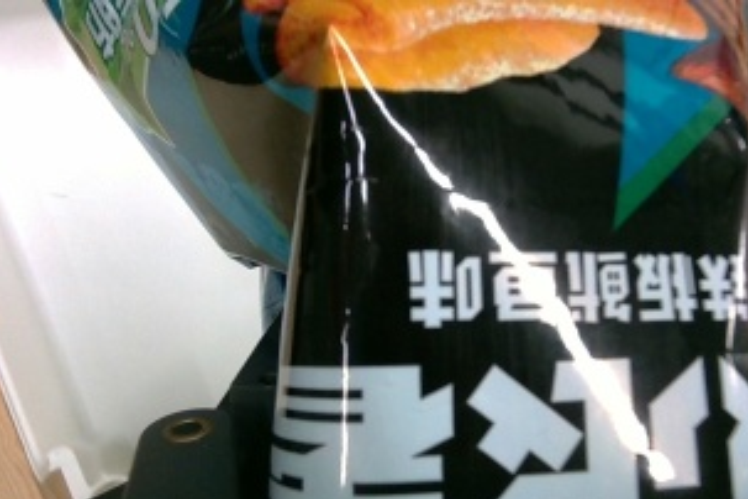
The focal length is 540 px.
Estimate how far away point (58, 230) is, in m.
0.272
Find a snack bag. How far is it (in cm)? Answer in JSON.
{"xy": [519, 426], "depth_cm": 5.8}
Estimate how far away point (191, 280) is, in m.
0.288
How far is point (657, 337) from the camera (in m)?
0.061
